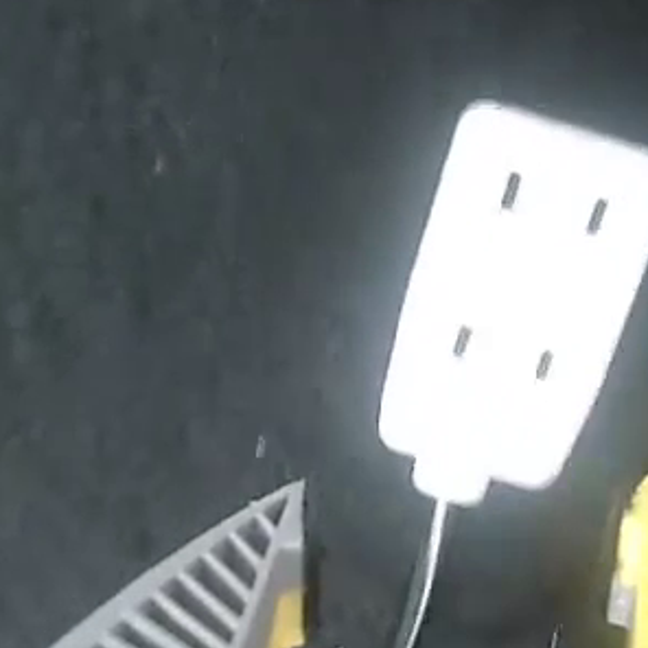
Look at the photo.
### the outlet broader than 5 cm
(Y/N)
N

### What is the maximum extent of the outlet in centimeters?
6.3 cm

